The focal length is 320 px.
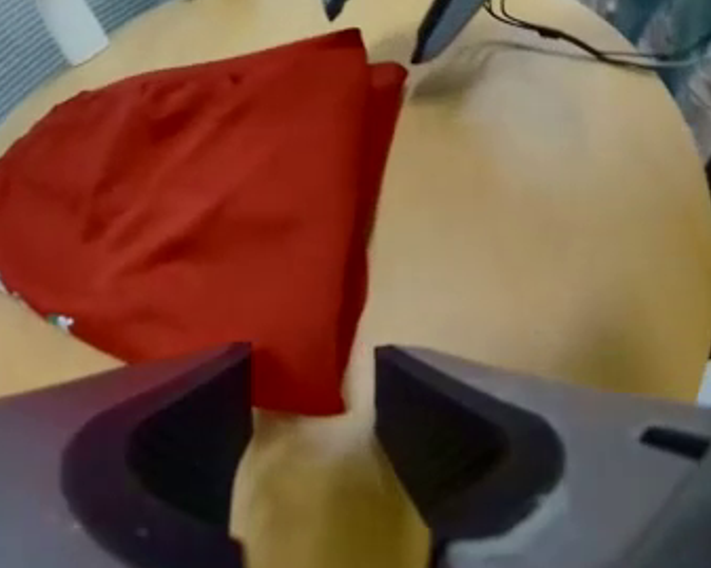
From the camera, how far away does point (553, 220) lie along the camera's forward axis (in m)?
0.14

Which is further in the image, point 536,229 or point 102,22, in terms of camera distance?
point 102,22

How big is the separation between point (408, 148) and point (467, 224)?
2.39 inches

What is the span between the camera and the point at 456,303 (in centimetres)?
13.8

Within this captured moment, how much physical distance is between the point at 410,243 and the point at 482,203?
44 millimetres

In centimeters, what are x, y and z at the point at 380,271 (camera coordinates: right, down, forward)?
(1.2, -0.6, 14.9)

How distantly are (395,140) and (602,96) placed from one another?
16.0 centimetres

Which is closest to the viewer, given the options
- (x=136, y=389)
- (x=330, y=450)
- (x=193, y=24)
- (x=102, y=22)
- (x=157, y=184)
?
(x=136, y=389)

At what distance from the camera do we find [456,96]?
0.19m

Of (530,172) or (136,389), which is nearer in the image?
(136,389)

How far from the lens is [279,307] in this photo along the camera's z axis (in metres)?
0.13

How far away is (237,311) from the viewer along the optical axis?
141 millimetres

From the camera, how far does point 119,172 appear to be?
16.9cm

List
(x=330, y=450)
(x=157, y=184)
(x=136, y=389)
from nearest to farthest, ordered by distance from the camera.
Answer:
(x=136, y=389), (x=330, y=450), (x=157, y=184)

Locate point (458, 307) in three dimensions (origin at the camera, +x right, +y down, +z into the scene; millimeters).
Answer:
(44, 11, 137)

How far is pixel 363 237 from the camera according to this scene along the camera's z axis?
0.510ft

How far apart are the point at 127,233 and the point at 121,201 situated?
1.16 inches

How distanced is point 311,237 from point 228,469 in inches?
3.77

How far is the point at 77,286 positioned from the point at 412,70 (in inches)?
10.86

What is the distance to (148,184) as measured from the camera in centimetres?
16.7

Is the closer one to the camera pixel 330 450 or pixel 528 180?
pixel 330 450

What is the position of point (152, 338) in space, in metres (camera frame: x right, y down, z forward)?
(-0.088, 0.029, 0.129)

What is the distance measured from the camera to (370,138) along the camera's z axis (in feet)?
0.56
